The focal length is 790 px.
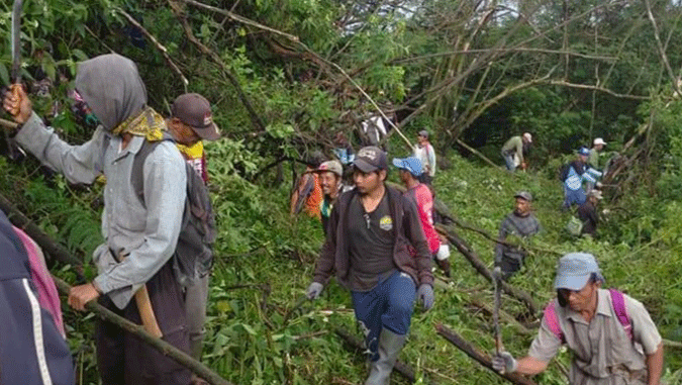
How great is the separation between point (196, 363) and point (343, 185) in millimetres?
3602

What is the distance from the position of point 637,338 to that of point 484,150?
68.8 feet

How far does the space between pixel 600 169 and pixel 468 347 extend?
13419mm

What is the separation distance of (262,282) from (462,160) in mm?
15389

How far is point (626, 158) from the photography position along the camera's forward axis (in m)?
16.2

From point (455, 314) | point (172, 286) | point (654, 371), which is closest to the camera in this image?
point (172, 286)

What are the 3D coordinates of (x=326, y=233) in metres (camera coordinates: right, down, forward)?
(-0.09, 0.26, 4.96)

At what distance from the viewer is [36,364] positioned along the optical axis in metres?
1.72

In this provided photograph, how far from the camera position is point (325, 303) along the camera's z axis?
5.65 metres

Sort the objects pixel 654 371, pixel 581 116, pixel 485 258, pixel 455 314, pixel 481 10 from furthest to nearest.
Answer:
pixel 581 116 > pixel 481 10 > pixel 485 258 > pixel 455 314 > pixel 654 371

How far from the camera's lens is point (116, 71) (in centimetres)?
274

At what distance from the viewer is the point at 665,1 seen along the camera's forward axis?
64.7ft

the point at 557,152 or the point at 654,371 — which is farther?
the point at 557,152

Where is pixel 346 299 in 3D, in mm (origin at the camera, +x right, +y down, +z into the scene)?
(37, 793, 5845)

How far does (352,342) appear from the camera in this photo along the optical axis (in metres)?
5.20

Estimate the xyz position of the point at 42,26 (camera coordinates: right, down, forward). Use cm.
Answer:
(-135, -75, 358)

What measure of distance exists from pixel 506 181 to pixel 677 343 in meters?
12.7

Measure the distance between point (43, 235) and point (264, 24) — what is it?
4386 millimetres

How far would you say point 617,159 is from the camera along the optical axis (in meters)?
16.2

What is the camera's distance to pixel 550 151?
23.2 m

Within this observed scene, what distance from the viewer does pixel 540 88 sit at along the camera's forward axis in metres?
23.1

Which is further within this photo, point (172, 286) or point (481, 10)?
point (481, 10)

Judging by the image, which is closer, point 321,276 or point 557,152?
point 321,276
